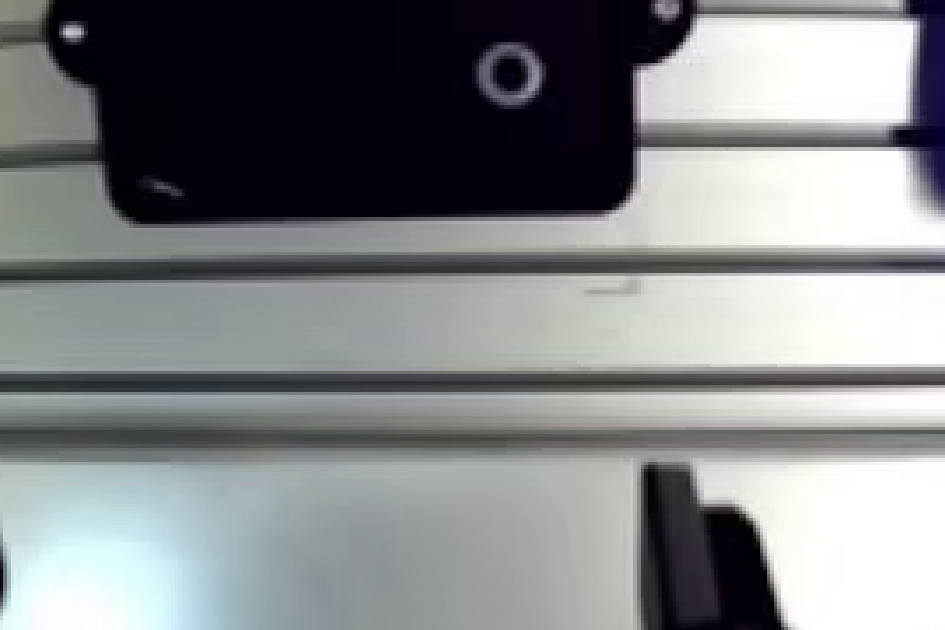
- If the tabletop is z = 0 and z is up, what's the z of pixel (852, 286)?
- ~0mm
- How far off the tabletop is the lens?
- ~488mm
